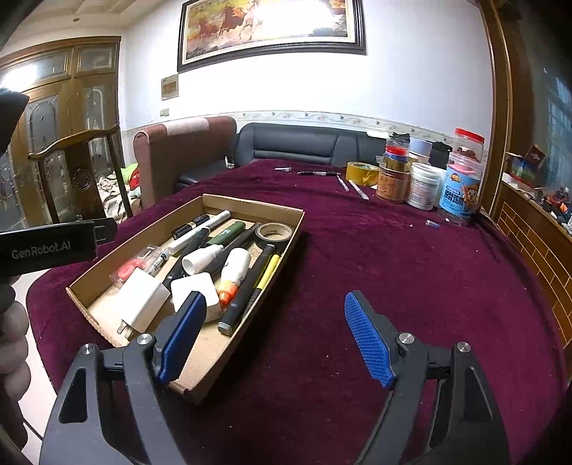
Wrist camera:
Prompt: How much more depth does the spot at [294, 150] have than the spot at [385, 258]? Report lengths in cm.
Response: 124.7 cm

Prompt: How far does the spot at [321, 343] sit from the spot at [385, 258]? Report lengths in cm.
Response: 18.1 cm

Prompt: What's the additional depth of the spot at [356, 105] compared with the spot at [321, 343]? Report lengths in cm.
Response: 124.5 cm

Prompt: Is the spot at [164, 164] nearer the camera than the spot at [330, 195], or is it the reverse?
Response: the spot at [330, 195]

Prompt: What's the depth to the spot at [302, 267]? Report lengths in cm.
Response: 28.7 cm

